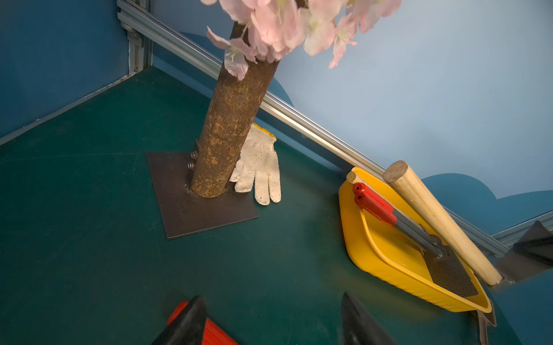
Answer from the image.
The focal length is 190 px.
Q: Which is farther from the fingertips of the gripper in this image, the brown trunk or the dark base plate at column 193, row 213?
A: The dark base plate.
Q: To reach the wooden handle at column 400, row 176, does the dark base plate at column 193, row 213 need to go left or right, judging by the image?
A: Right.
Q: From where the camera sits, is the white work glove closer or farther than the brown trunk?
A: Farther.
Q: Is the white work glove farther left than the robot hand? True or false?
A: True.
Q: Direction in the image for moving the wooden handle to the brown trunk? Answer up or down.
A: Up.
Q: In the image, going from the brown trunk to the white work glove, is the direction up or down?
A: Down.
